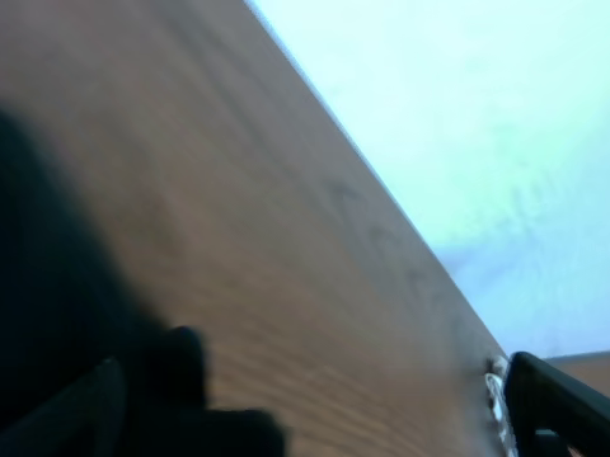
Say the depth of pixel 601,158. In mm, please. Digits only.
476
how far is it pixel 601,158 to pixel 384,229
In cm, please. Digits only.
26.8
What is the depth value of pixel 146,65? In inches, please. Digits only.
8.3
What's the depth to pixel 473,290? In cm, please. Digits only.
78.2
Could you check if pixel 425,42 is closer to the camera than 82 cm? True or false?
true
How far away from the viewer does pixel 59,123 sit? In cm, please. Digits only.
15.9
